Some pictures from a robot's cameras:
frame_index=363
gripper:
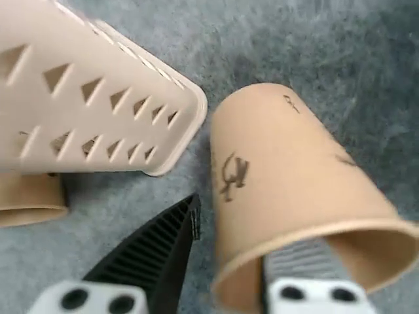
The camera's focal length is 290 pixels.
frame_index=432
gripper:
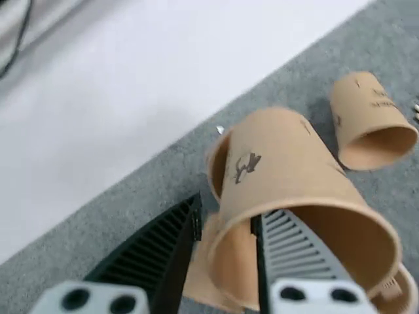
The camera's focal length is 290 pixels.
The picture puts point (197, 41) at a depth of 35 centimeters.
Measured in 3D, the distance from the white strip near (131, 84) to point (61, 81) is 8 centimeters.
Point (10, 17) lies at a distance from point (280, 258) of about 27 centimeters.
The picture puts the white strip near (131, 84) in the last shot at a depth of 36 centimeters.
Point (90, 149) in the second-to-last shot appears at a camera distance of 14 centimeters.
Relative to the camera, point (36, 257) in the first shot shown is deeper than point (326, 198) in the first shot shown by 16 centimeters.
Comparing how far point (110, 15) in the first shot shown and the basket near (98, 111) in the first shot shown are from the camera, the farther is point (110, 15) in the first shot shown.
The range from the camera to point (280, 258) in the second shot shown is 9 centimeters.
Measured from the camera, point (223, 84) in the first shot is 19 centimeters away.
